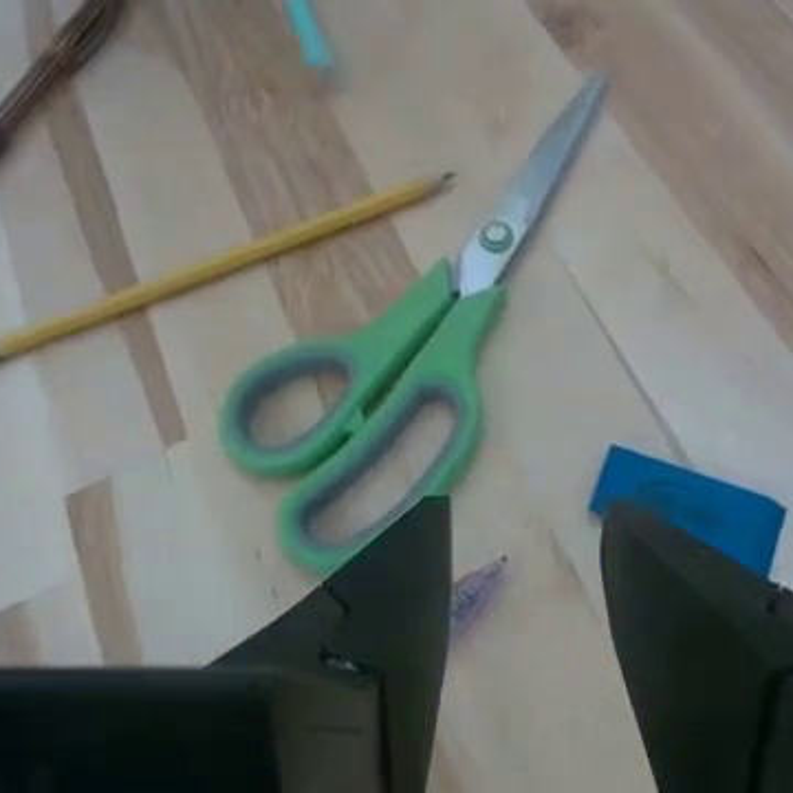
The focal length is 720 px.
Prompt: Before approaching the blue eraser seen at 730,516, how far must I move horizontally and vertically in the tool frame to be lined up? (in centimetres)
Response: 6 centimetres right; 4 centimetres down

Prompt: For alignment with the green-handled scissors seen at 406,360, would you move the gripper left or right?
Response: Left

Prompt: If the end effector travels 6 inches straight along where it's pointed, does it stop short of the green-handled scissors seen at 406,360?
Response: No

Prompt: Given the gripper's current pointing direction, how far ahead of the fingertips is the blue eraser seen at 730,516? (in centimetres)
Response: 7 centimetres

